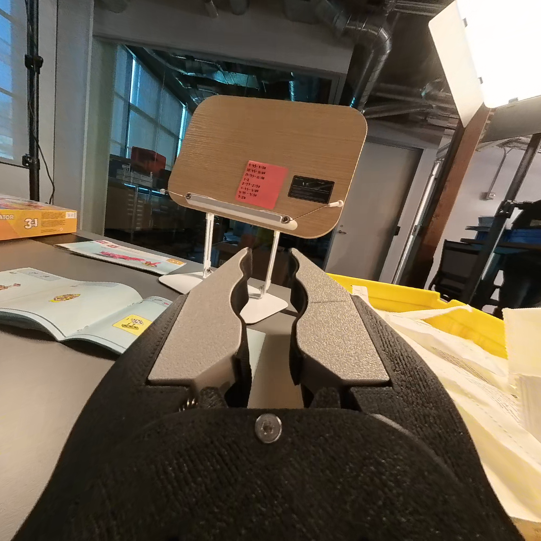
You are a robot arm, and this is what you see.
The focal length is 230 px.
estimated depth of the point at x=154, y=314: 0.29 m
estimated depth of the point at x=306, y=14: 2.18 m
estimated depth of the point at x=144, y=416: 0.06 m
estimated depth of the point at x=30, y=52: 0.70 m
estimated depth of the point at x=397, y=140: 3.47 m
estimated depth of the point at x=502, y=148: 3.81 m
